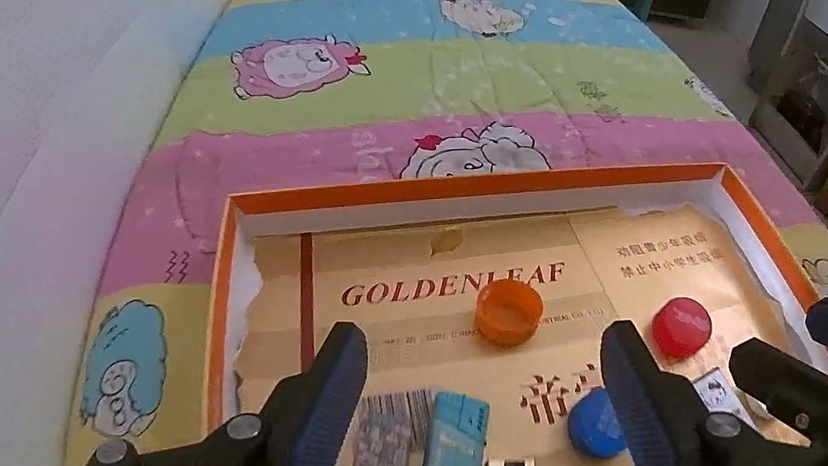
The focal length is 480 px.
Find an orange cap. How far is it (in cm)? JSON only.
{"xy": [509, 312], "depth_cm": 21.4}
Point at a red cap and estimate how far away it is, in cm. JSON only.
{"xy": [683, 325], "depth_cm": 21.5}
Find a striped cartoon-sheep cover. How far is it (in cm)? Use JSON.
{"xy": [460, 66], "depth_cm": 39.3}
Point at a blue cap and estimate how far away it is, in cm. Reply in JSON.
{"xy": [596, 423], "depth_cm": 17.6}
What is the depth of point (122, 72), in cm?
24.8
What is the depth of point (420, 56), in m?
0.400
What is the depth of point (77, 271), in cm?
18.7
